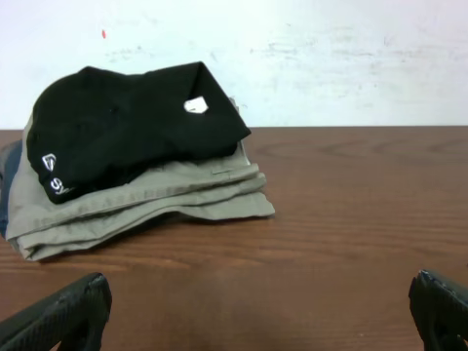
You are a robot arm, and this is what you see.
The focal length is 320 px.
> In the approach direction, what's the distance between the fingertips and the cloth at (x=206, y=189)?
about 242 millimetres
> Is the black garment at (x=115, y=126) sitting left or right of the fingertips?
left
> distance from fingertips to the tiny white logo at (x=50, y=157)?
about 305 millimetres
